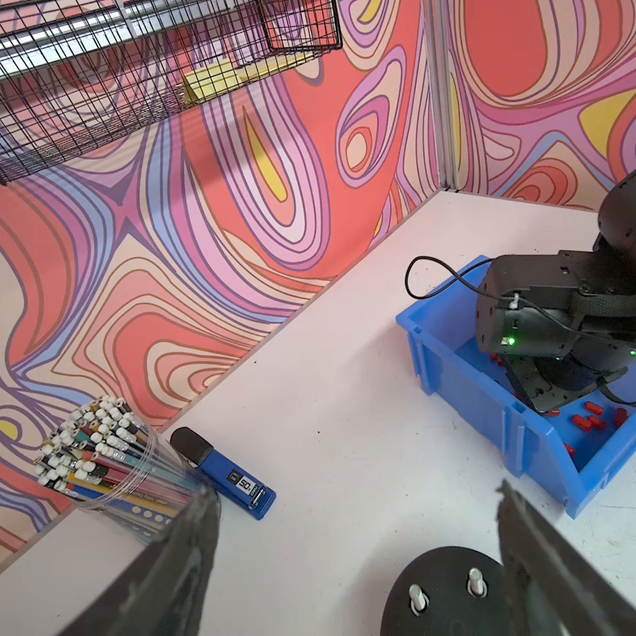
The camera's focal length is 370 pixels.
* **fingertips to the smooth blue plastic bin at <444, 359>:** 317 mm.
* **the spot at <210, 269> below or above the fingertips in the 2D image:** Above.
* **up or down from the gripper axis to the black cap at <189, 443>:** Down.
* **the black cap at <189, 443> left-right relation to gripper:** Left.
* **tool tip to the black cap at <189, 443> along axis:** 275 mm.
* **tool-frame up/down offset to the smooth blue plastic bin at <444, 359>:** Down by 142 mm.
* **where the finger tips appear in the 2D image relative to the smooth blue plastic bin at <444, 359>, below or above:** Below.
